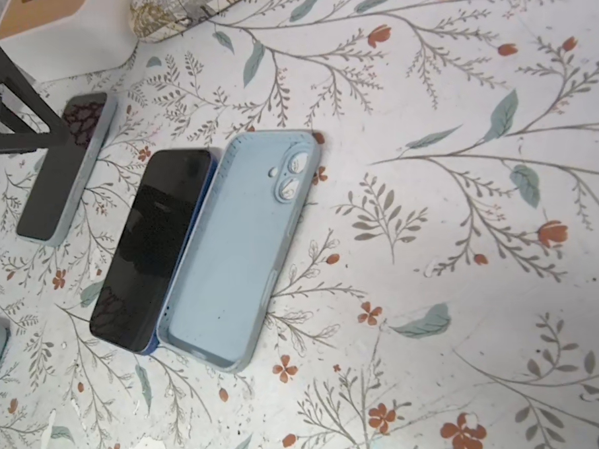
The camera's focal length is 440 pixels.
depth of the light blue case seen at (251, 211)
[centimetres] Digits only. 29.5
how big is the light blue case seen at (251, 211) lengthwise
[centimetres] Digits only. 15.1
